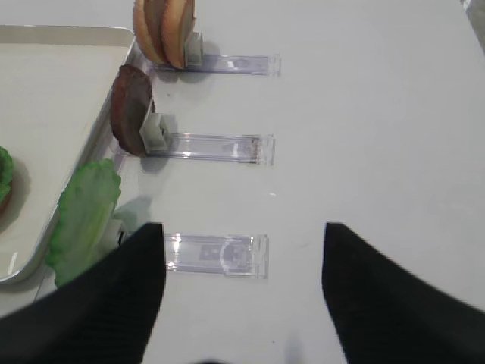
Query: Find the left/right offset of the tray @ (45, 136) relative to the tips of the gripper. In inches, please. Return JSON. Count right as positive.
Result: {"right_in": -9.0}
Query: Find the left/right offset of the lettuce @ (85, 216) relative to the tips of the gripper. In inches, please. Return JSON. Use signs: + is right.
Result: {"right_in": -4.7}
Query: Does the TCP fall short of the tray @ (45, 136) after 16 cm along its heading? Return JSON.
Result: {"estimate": true}
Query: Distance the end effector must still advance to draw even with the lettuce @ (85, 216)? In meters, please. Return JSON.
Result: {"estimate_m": 0.147}
